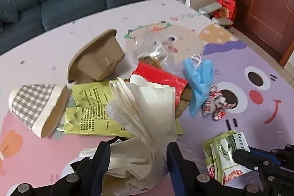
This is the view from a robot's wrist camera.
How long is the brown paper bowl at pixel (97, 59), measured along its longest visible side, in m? close to 0.094 m
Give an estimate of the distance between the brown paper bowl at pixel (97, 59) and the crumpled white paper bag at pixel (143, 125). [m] Close to 0.140 m.
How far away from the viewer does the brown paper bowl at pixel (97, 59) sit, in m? Maybe 0.226 m.
